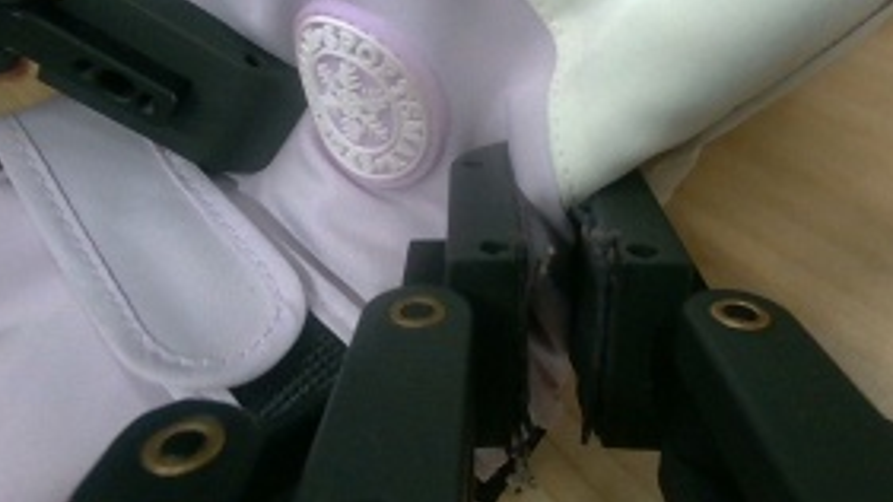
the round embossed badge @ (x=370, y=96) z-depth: 9.6 cm
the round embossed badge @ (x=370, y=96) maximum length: 2.5 cm
